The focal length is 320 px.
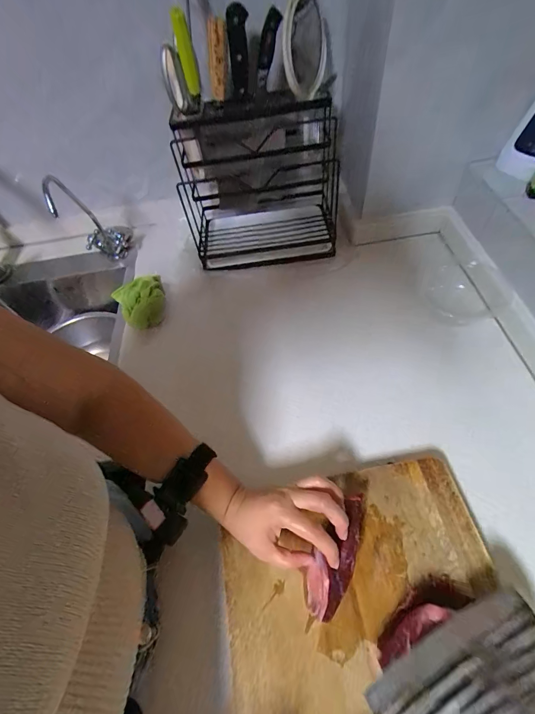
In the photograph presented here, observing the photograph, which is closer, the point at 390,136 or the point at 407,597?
the point at 407,597

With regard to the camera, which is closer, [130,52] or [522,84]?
[522,84]

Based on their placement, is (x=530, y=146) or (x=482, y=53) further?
(x=530, y=146)

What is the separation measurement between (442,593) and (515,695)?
80 mm

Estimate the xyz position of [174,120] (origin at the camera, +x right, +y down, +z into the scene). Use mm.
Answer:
(-163, -414, 565)

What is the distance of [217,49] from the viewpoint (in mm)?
491

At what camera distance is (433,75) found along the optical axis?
0.426 m

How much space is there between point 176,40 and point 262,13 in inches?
5.63

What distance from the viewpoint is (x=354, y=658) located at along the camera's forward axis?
31.3 cm

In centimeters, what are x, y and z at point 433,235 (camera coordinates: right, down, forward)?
(33.9, -24.8, 65.9)

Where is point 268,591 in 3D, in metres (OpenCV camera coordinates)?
(0.001, 0.252, 0.347)

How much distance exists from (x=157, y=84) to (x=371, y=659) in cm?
91.2

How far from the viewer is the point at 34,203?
78.0 centimetres

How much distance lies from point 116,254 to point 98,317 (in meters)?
0.171

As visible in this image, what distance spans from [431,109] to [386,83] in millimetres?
90

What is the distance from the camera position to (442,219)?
0.632m

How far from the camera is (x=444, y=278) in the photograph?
0.564 meters

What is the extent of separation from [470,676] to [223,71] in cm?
80.5

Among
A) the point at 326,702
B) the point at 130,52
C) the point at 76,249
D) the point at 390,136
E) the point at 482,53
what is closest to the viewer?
the point at 326,702

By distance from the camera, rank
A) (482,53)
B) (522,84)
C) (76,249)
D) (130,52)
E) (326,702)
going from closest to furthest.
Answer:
(326,702) < (482,53) < (522,84) < (130,52) < (76,249)

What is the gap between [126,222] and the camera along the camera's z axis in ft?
2.698

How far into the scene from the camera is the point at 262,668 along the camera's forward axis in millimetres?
311

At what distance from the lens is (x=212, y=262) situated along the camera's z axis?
2.190ft
